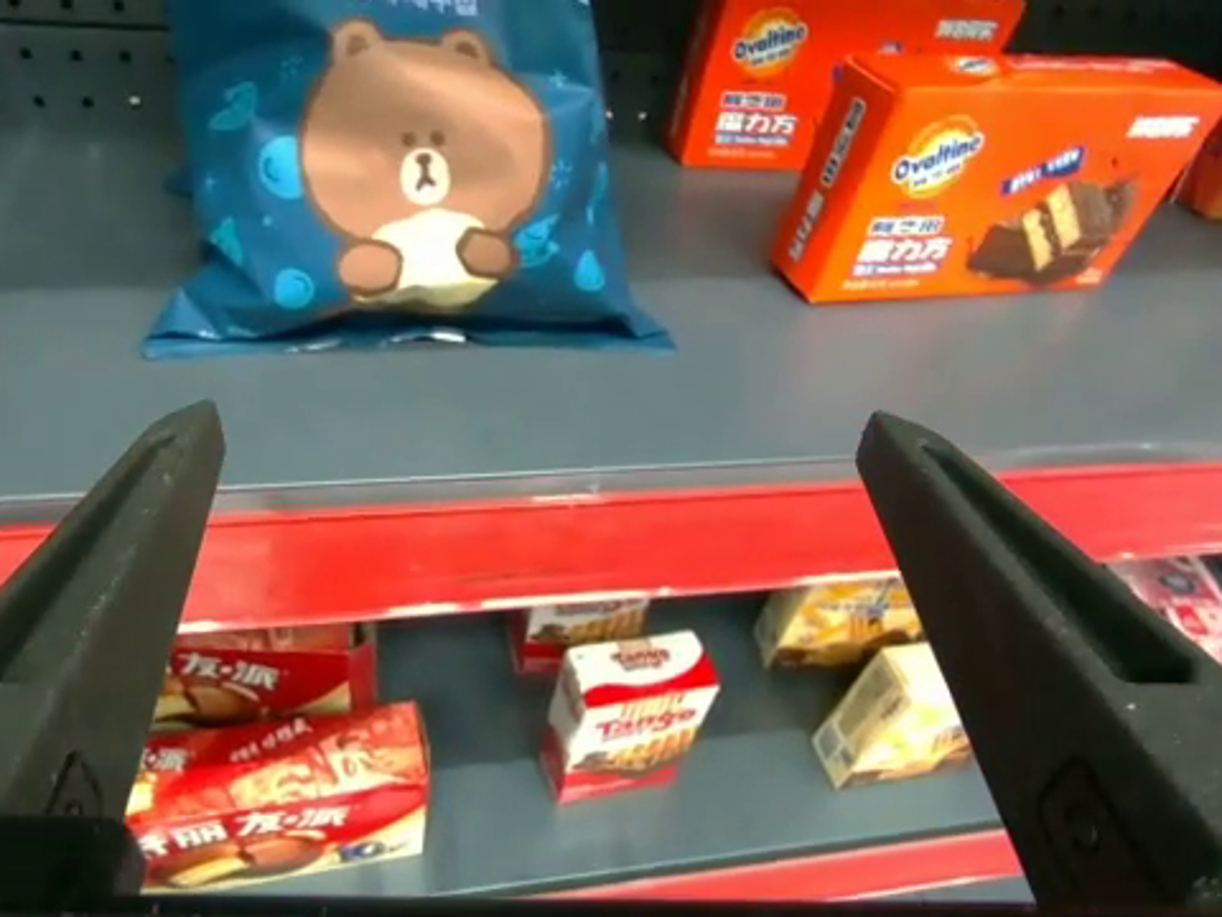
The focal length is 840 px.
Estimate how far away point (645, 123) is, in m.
0.541
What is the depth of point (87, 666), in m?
0.080
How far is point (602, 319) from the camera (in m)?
0.368
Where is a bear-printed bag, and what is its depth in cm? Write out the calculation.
Location: (393, 118)
Edge pixels: (190, 178), (607, 168)
Size in pixels = √((607 − 190)² + (178 − 168)²) = 417 px
Real size ≈ 15.8 cm
Distance from the camera = focal length × real size / size in pixels = 840 × 15.8 / 417 = 31.8 cm
